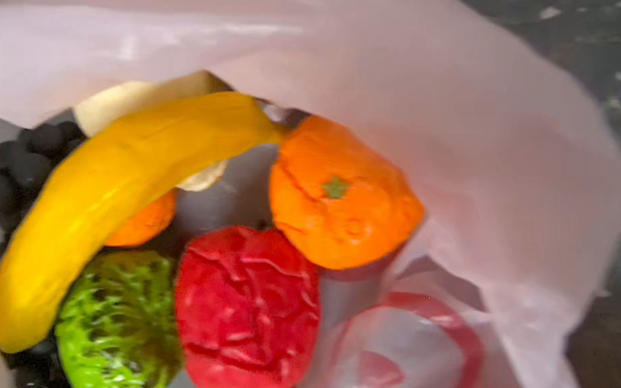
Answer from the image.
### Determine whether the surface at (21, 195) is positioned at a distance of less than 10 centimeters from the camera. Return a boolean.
False

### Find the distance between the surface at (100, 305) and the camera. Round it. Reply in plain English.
Approximately 20 centimeters.

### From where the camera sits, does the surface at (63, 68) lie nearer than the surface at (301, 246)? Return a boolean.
True

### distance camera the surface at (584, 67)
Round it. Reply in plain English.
About 20 centimeters from the camera.

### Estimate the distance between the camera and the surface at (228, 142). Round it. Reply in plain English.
Somewhere near 18 centimeters.

